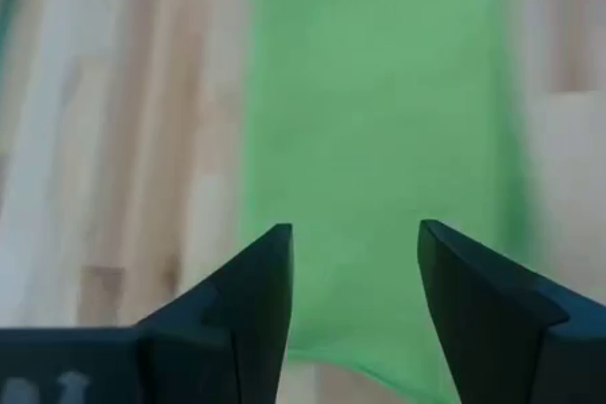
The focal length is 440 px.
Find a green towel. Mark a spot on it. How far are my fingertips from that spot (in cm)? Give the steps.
Where the fingertips would meet: at (353, 241), depth: about 11.0 cm
Green towel: at (382, 149), depth: about 23.9 cm
Ahead = object depth - fingertip depth = 23.9 - 11.0 = 12.9 cm
Right of the fingertips: about 2.8 cm
Down from the fingertips: about -2.8 cm
Distance = sqrt(ahead^2 + right^2 + down^2) = sqrt(12.9^2 + 2.8^2 + (-2.8)^2) = 13.5 cm
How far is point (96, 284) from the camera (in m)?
0.289
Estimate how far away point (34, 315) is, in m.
0.302
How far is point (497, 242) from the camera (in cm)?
20.7
